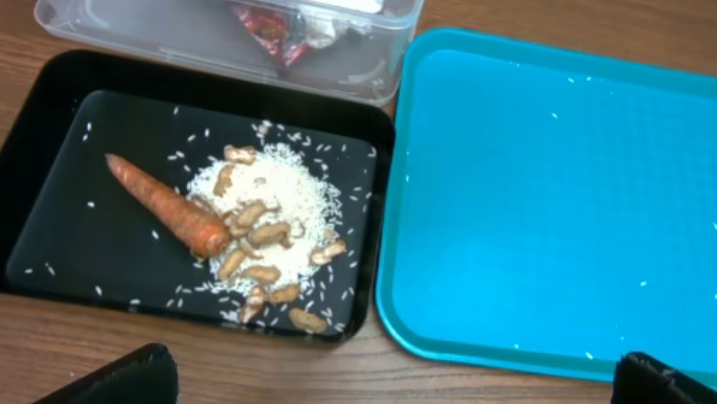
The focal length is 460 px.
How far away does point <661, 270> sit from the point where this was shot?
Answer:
37.0 centimetres
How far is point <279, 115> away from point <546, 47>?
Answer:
26.3 centimetres
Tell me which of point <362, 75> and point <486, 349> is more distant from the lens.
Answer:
point <362, 75>
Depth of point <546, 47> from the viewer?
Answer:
43.4 centimetres
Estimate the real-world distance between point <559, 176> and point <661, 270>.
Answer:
11.6 centimetres
